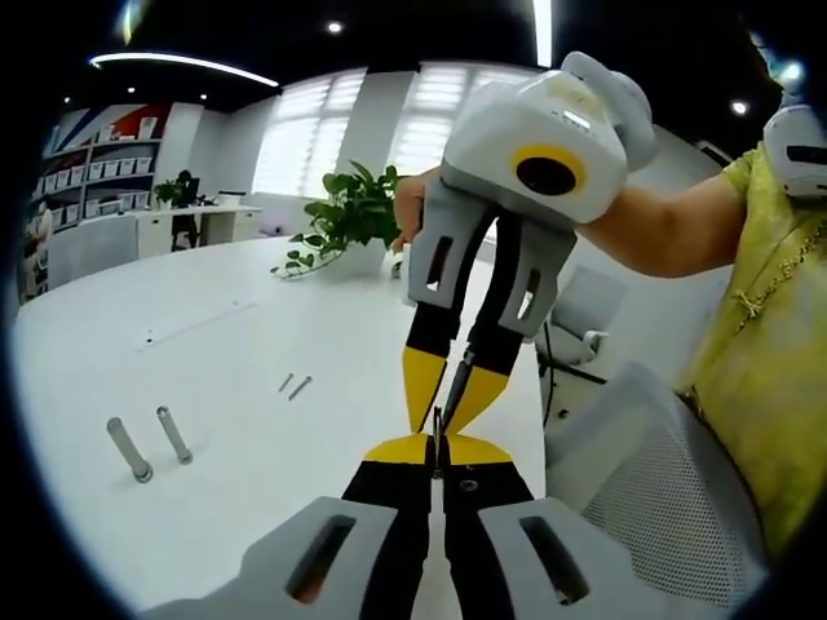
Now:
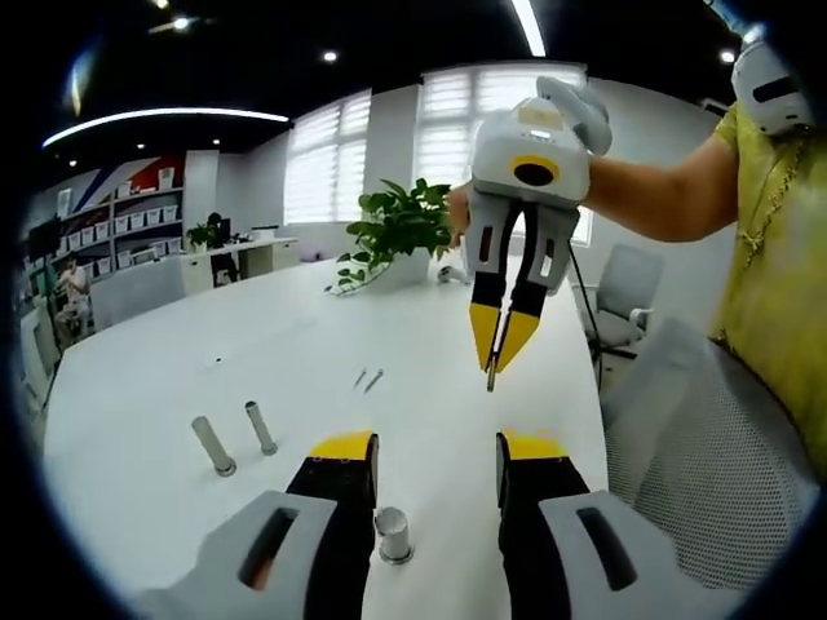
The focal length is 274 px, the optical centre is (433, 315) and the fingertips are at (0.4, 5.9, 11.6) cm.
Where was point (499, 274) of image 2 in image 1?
[452, 310]
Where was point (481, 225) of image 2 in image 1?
[437, 233]
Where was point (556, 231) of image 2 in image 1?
[544, 260]
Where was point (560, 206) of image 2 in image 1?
[555, 225]
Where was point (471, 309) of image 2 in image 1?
[404, 353]
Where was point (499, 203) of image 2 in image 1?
[471, 207]
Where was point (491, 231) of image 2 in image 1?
[450, 245]
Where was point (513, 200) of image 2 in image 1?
[491, 206]
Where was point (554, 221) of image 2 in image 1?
[544, 246]
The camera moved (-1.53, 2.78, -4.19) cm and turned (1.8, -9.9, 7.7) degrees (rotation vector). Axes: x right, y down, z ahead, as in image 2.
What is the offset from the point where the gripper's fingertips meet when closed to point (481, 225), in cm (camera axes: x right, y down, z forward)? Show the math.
Same point in image 1: (437, 233)
Lens distortion: too large to triangulate
Depth by eye ≈ 18.1 cm
Right of the camera ≈ 3.3 cm
Down from the camera ≈ -6.2 cm
Offset = (right, down, depth) - fingertips = (3.3, -6.2, 18.1) - (0.4, 5.9, 11.6) = (2.9, -12.1, 6.5) cm
Is that point where the fingertips would close? no
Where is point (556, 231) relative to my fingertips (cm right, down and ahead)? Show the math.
Same point in image 1: (544, 260)
Lens distortion: too large to triangulate
Depth by eye ≈ 16.9 cm
Right of the camera ≈ 8.5 cm
Down from the camera ≈ -5.7 cm
Offset = (right, down, depth) - fingertips = (8.5, -5.7, 16.9) - (0.4, 5.9, 11.6) = (8.1, -11.6, 5.3) cm
Is that point where the fingertips would close? no
